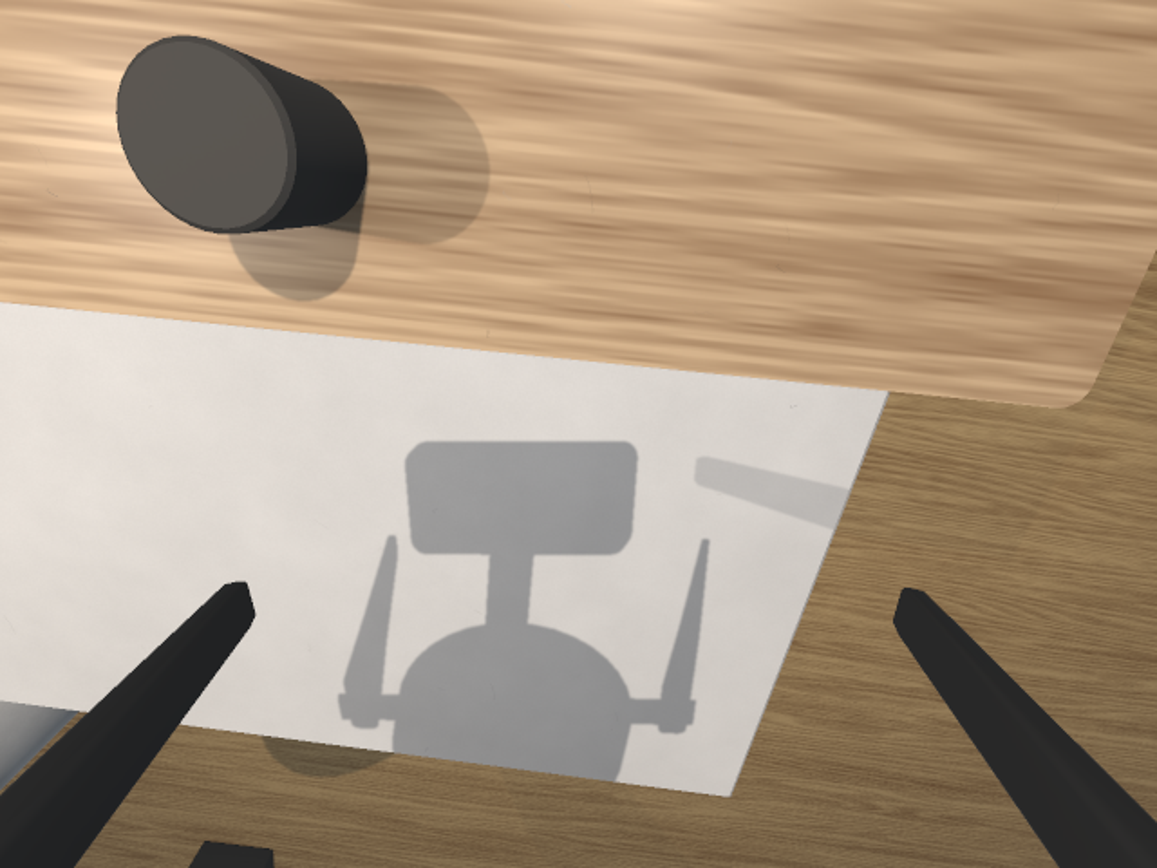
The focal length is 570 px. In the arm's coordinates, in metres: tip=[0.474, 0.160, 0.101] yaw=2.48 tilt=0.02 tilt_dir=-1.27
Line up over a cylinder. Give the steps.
Cylinder: pixel (237, 140)
Spot straight below the gripper: (582, 399)
Error right in the image ≈ -0.071 m
Error up in the image ≈ 0.068 m
Image right, in the arm's axes = (cos(yaw), sin(yaw)) = (cos(2.48), sin(2.48)) = (-0.789, 0.614)
Image up, in the arm's axes = (-sin(yaw), cos(yaw)) = (-0.614, -0.789)
Move = error right × image right + error up × image up = -0.071 × (-0.789, 0.614) + 0.068 × (-0.614, -0.789) = (0.014, -0.097) m
Goal = tip + move = (0.474, 0.160) + (0.014, -0.097) = (0.488, 0.063) m
Length of the move = √(0.014² + (-0.097)²) = 0.098 m
Lined up before moving (within 0.02 m)? 0.098 ≥ 0.02, so no
